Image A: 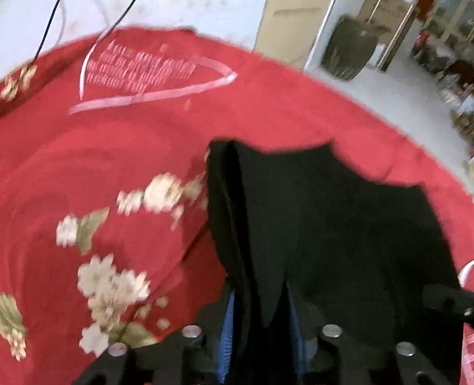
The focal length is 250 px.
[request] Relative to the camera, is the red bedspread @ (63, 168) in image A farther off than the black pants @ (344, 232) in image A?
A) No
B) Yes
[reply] B) Yes
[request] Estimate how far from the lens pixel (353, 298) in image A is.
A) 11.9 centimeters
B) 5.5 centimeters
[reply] A) 11.9 centimeters
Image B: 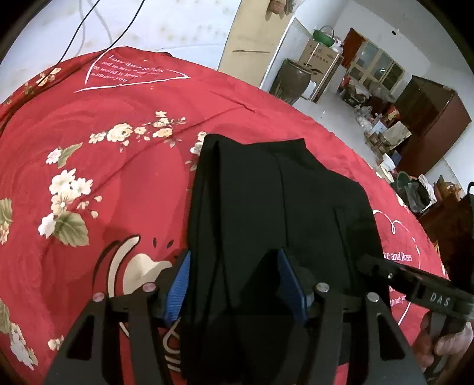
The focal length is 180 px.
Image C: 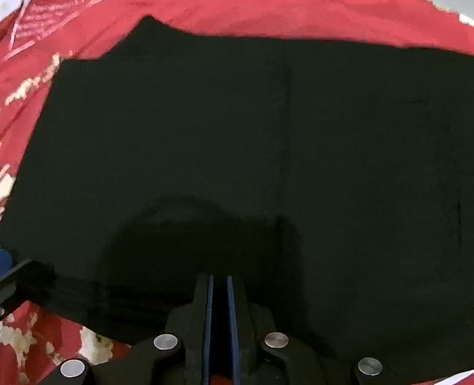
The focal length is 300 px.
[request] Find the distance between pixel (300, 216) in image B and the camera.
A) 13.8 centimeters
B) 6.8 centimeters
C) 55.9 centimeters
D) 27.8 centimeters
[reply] A) 13.8 centimeters
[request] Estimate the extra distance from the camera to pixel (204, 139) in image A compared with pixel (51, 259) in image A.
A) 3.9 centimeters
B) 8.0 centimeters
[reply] B) 8.0 centimeters
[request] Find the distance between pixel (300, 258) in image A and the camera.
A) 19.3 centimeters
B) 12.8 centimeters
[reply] B) 12.8 centimeters
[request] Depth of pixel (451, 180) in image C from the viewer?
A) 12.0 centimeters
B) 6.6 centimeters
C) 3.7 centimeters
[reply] A) 12.0 centimeters
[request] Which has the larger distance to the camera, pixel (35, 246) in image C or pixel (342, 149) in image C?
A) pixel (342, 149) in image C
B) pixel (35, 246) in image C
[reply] B) pixel (35, 246) in image C
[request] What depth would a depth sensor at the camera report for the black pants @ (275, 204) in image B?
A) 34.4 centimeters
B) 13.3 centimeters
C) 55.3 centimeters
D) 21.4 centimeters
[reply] B) 13.3 centimeters
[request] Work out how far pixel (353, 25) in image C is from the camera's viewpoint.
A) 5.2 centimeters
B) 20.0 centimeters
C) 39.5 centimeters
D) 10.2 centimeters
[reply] B) 20.0 centimeters
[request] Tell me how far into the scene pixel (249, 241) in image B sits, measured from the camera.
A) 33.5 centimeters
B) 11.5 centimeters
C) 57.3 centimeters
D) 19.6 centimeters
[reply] B) 11.5 centimeters
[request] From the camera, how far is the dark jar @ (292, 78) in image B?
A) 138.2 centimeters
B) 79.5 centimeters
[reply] A) 138.2 centimeters
